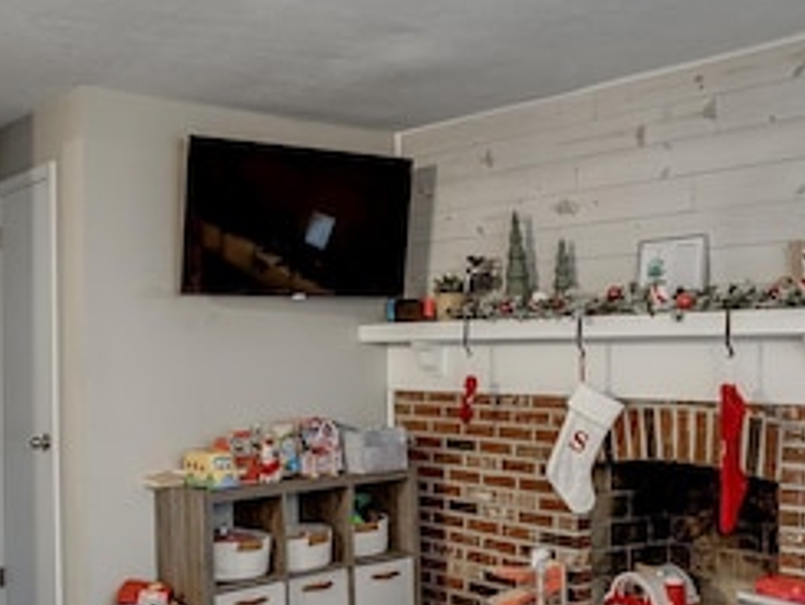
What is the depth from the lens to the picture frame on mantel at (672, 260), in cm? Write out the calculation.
Edges: (637, 263), (709, 263)
Physical size across the line of sight ≈ 25.9 cm
Apparent size = 709 − 637 = 72 px
Focal length ≈ 1060 px
Distance = focal length × physical size ÷ apparent size = 1060 × 25.9 ÷ 72 = 381.3 cm
